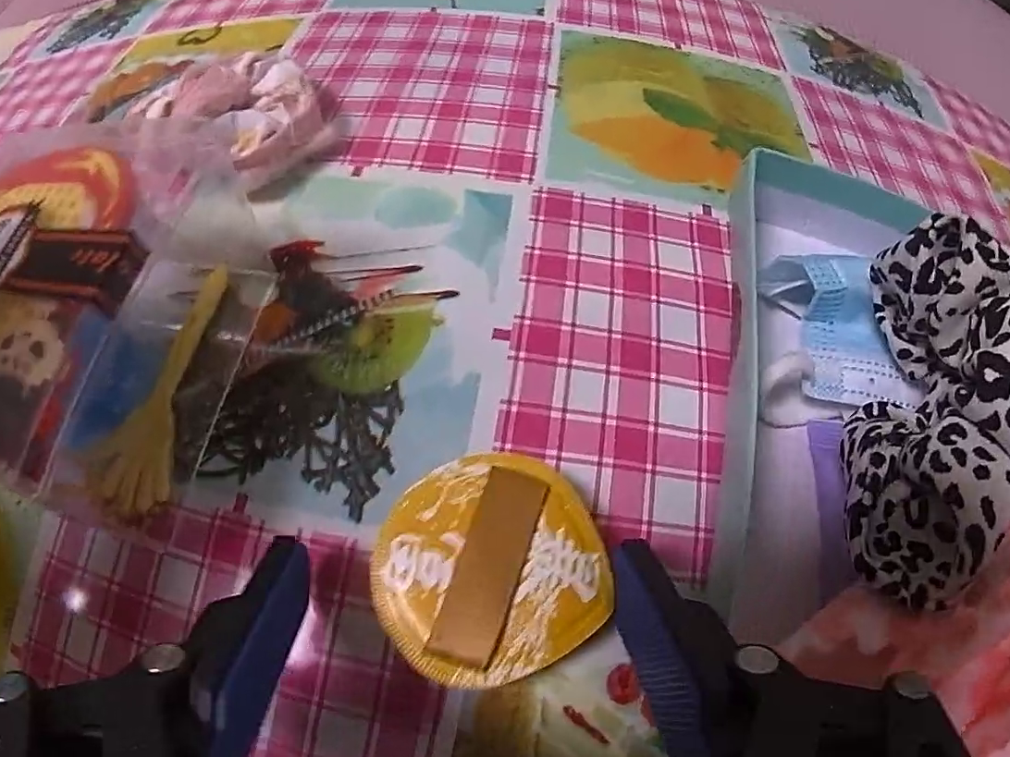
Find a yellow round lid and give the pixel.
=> (490, 581)
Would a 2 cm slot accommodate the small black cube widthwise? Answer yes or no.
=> I can't see the small black cube here.
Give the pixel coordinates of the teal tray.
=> (745, 336)
